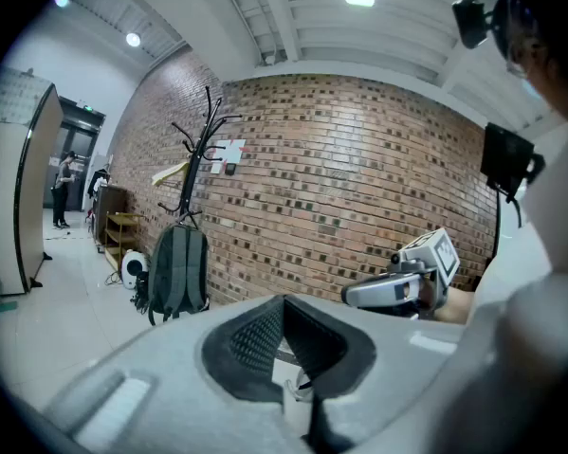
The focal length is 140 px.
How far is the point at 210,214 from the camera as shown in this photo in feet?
3.650

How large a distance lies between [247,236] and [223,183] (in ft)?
1.599

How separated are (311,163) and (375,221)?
57.1cm

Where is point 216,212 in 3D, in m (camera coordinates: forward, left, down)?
(1.097, 0.546, -0.117)

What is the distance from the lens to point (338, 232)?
873 millimetres

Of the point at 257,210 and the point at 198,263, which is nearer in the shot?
the point at 198,263

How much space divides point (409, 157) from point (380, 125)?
31.2cm

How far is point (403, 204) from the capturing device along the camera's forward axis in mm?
772

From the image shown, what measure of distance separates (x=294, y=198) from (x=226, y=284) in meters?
0.861

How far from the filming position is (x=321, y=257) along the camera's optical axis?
35.29 inches

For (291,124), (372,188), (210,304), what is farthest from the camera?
(210,304)

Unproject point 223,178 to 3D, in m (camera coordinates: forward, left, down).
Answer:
(1.089, 0.495, -0.397)

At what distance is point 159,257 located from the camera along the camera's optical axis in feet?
1.642

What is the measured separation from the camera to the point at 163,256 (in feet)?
1.698

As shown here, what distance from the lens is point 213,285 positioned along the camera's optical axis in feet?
3.601

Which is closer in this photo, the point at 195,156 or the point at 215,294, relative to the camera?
the point at 195,156

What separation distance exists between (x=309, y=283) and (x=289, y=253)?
0.808 feet

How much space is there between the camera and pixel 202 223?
1.135 m

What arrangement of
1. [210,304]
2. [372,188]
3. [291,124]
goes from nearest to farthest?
[372,188], [291,124], [210,304]

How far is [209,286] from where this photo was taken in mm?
1111

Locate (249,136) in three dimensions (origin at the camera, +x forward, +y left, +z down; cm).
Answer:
(104.2, 27.8, -73.5)

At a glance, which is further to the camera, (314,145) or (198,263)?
(314,145)

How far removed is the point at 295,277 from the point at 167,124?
8.183 ft
